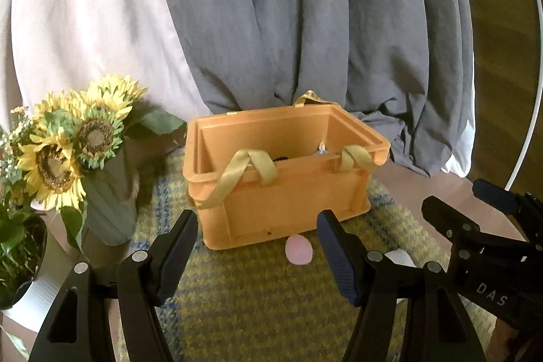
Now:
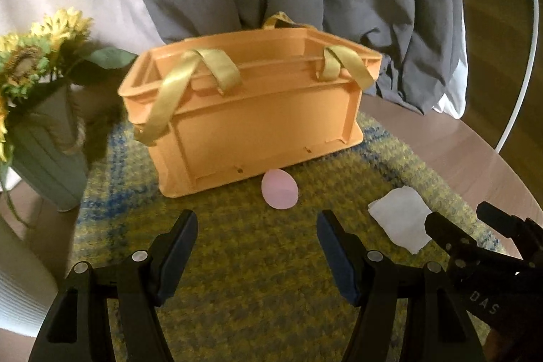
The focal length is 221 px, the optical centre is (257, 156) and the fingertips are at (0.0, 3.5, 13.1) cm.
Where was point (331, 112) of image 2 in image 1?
[344, 190]
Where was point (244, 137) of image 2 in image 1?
[275, 210]
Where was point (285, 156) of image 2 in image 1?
[305, 223]
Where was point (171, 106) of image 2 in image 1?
[226, 192]
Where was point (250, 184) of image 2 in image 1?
[276, 244]
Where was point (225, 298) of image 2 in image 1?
[252, 326]
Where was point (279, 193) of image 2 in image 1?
[297, 253]
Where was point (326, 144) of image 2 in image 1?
[338, 214]
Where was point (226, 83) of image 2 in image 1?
[267, 179]
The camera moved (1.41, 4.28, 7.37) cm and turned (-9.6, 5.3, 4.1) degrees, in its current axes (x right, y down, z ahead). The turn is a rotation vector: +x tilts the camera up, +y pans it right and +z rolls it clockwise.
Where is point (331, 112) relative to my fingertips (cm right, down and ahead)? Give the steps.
Match in image 1: (344, 190)
Lens distortion: too large to triangulate
Depth: about 25.6 cm
Right of the camera: about 9.1 cm
Down from the camera: about -5.4 cm
Offset = (right, down, depth) - fingertips = (9.1, -5.4, 25.6) - (0.0, 3.5, 13.1) = (9.1, -8.9, 12.5) cm
Would the fingertips close on that exact spot? no
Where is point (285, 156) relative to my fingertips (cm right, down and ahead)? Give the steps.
Match in image 1: (305, 223)
Lens distortion: too large to triangulate
Depth: about 27.2 cm
Right of the camera = (x - centre x) * depth / focal length = (285 - 257) * 27.2 / 221 = 3.4 cm
Down from the camera = (y - centre y) * depth / focal length = (156 - 156) * 27.2 / 221 = 0.0 cm
Offset = (right, down, depth) - fingertips = (3.4, 0.0, 27.2) - (0.0, 3.5, 13.1) = (3.4, -3.5, 14.1) cm
Would the fingertips close on that exact spot? no
